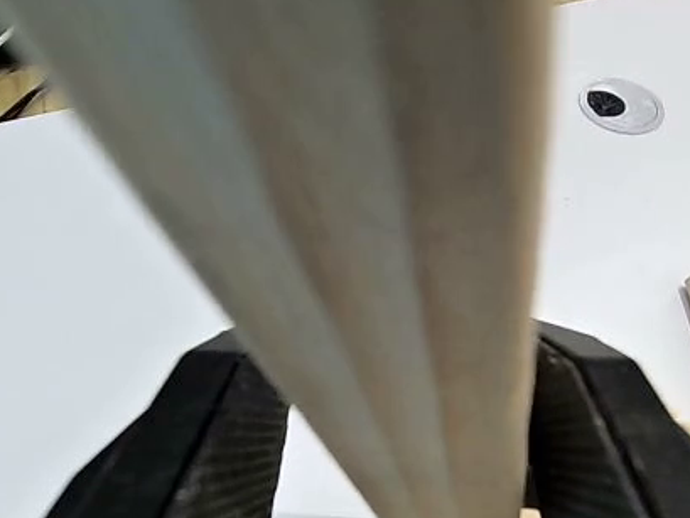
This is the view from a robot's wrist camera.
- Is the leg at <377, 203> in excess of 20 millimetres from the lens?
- yes
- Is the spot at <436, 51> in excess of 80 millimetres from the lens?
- no
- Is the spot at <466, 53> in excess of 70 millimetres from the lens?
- no
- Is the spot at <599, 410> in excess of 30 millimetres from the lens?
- yes
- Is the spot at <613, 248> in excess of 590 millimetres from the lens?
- no
